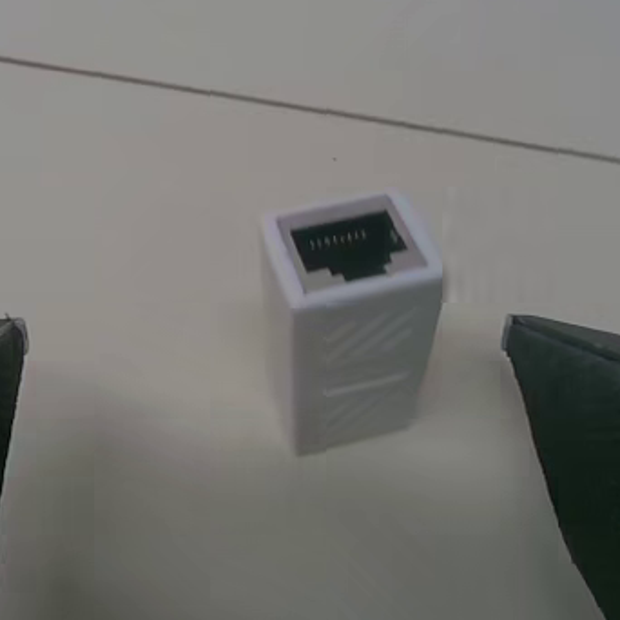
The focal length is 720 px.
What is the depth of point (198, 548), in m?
0.10
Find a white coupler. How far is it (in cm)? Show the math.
Position in the image: (354, 318)
Endpoints: (291, 331), (442, 308)
Size in the image = √((442 - 291)² + (331 - 308)²) = 153 px
Real size ≈ 2.1 cm
Distance = focal length × real size / size in the image = 720 × 2.1 / 153 = 9.9 cm
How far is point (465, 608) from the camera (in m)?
0.10
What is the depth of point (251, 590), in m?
0.10
